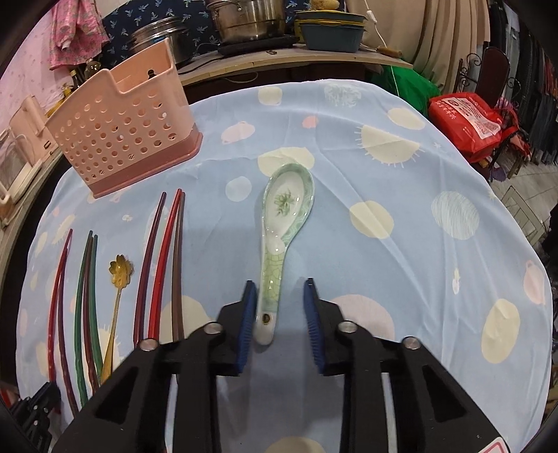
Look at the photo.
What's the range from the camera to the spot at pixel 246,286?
From where the picture was taken, the spot at pixel 246,286 is about 119 mm away.

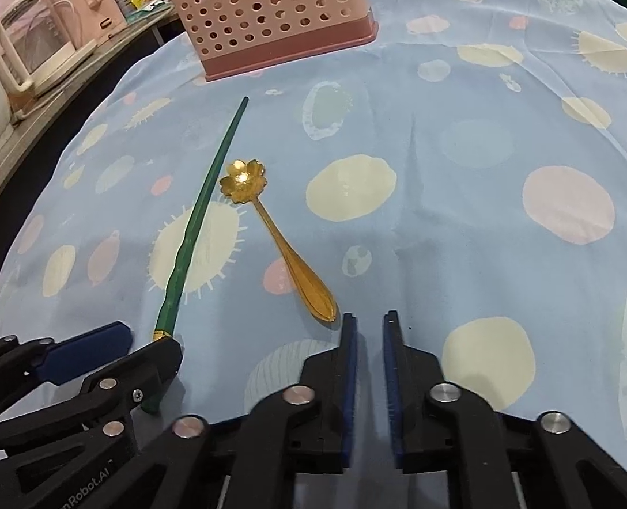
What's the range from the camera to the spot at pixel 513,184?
From where the picture was taken, the spot at pixel 513,184 is about 146 mm away.

